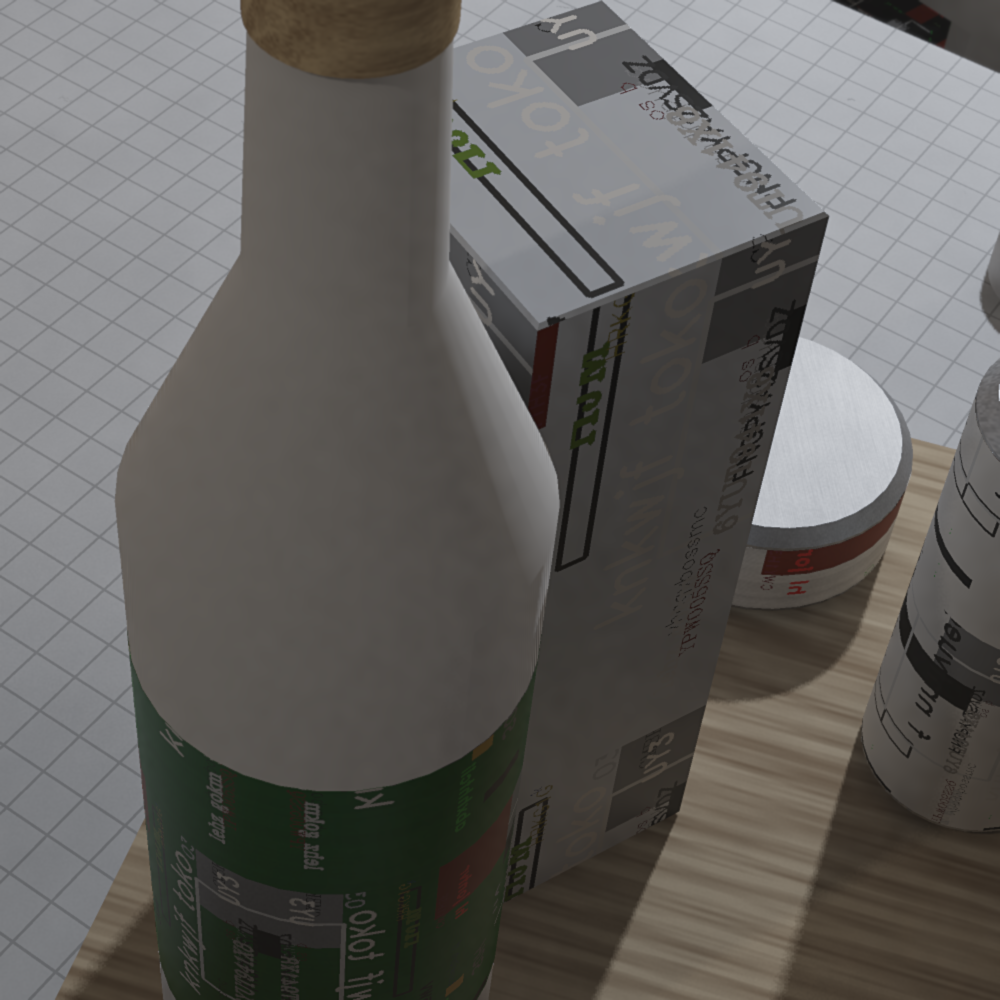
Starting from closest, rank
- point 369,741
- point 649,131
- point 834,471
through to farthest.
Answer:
point 369,741
point 649,131
point 834,471

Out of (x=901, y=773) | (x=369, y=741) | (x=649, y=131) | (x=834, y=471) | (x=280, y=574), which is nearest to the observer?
(x=280, y=574)

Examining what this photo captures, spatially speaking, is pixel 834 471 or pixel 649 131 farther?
pixel 834 471

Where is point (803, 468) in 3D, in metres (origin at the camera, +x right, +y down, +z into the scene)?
(0.084, -0.009, 0.576)

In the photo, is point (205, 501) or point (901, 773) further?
point (901, 773)

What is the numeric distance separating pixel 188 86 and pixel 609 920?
0.35 m

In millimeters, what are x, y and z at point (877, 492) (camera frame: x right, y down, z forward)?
(104, -2, 572)

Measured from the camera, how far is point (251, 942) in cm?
40.3

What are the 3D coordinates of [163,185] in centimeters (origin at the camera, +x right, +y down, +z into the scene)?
(-11.1, -10.4, 68.9)

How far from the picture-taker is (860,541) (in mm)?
571

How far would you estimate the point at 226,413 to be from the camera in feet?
1.05

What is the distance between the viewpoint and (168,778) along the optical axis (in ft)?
1.25

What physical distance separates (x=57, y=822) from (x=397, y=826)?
0.594 ft

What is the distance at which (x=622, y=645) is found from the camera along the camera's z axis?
0.46m

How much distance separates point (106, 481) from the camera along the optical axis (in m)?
0.60

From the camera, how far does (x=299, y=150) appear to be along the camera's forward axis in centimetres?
28.5

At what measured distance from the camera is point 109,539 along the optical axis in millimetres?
587

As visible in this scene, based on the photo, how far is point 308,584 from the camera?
0.33 m

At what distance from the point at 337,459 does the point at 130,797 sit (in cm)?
24.0

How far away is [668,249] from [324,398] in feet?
0.30

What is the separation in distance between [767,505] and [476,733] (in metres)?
0.22

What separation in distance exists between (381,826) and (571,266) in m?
0.10
